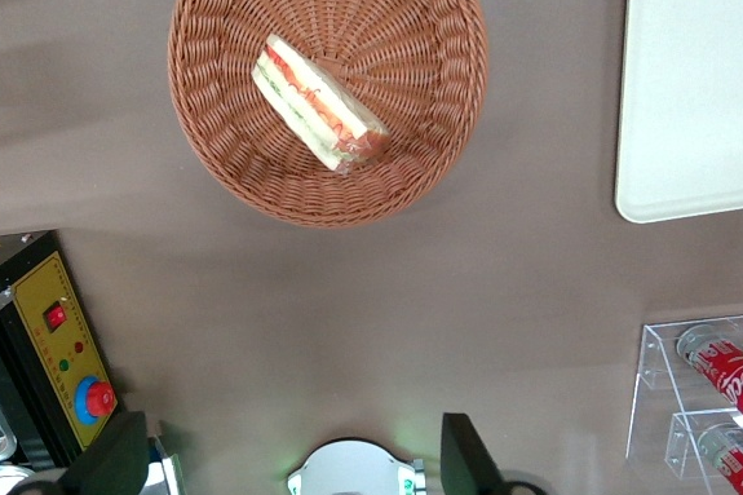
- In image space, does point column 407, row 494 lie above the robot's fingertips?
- no
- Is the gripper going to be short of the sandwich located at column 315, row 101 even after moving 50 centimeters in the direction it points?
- no
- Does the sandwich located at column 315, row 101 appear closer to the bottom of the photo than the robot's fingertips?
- no
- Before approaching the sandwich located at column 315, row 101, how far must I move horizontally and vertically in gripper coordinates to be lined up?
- left 0.3 centimeters, up 14.2 centimeters
